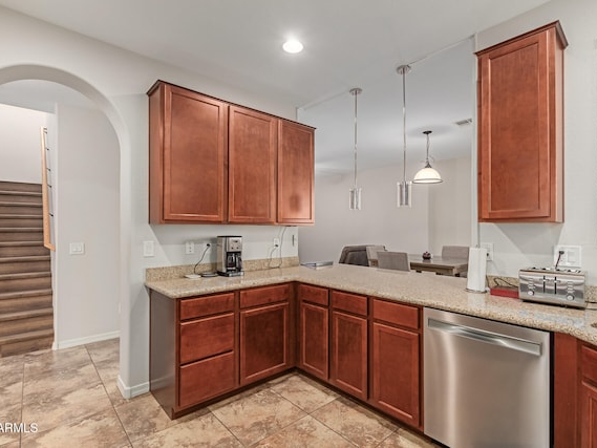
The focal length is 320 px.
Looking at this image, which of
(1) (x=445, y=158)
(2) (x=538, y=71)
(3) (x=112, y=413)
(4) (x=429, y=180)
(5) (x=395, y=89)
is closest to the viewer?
(2) (x=538, y=71)

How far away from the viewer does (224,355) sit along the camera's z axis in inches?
92.8

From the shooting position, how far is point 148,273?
2.57m

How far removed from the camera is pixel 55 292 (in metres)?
3.41

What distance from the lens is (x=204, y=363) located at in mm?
2261

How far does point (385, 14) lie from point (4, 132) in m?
6.50

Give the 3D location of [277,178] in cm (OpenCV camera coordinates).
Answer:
(-21, -44, 314)

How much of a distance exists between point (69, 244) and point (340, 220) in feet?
21.0

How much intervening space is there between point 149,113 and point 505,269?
9.63 feet

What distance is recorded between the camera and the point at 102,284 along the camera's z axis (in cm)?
368

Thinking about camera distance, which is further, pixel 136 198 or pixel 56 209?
pixel 56 209

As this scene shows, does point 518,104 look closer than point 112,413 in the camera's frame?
Yes

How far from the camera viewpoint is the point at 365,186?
8153 mm

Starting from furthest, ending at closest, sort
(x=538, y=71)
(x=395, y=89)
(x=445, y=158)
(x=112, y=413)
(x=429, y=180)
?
(x=445, y=158) → (x=429, y=180) → (x=395, y=89) → (x=112, y=413) → (x=538, y=71)

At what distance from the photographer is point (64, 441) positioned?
1951 mm

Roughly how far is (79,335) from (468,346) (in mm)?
3842

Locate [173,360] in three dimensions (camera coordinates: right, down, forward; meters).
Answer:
(-0.84, 0.92, 2.16)

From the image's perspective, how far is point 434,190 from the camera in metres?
6.93

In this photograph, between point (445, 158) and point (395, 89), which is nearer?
point (395, 89)

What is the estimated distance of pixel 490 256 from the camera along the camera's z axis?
7.41 feet

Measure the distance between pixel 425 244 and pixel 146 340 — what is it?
5.99 metres

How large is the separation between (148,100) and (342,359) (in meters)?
2.58

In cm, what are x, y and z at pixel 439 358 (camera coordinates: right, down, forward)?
(82, 78, 186)
